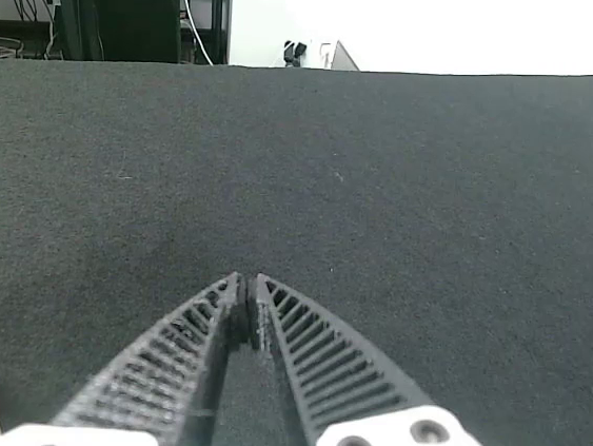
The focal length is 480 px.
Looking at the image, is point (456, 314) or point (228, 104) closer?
point (456, 314)

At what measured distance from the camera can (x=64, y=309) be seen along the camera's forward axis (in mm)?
272

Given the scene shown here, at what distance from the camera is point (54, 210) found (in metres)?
0.32

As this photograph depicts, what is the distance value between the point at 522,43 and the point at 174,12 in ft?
3.43

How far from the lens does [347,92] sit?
0.49 m

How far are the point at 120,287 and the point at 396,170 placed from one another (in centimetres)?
23.7

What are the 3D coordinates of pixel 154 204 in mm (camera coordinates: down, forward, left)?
(-14, 339, 102)

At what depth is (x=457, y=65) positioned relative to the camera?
1.24 m

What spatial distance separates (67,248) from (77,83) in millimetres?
203

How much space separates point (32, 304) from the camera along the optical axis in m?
0.27

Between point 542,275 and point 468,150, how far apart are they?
0.14 m

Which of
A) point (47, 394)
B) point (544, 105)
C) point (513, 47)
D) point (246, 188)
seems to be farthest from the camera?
point (513, 47)

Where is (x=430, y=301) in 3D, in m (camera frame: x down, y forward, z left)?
(0.049, 0.310, -0.085)

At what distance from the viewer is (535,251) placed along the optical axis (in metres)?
0.35

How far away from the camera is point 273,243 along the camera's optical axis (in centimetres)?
32.8

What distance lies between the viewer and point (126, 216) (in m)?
0.33

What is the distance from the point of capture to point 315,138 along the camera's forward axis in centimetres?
42.0

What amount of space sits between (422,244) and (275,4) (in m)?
1.41

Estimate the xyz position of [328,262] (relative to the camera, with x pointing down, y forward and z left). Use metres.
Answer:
(0.026, 0.322, -0.021)

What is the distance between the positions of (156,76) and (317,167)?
0.19 meters

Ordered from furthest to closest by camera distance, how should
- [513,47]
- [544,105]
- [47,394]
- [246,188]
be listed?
[513,47], [544,105], [246,188], [47,394]

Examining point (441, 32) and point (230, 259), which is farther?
point (441, 32)

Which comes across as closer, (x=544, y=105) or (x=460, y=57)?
(x=544, y=105)
